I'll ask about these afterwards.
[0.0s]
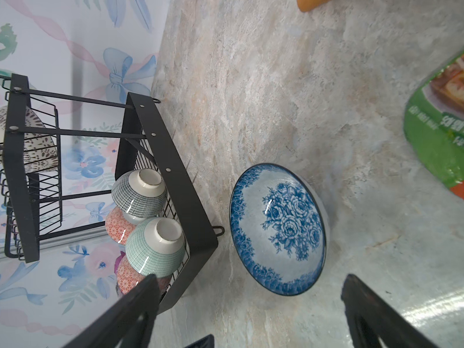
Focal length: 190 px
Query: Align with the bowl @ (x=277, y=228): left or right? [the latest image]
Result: right
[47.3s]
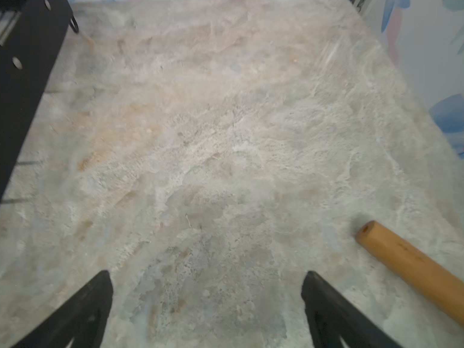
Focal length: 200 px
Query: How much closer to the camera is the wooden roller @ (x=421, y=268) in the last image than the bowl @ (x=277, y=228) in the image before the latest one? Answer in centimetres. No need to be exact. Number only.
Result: 9
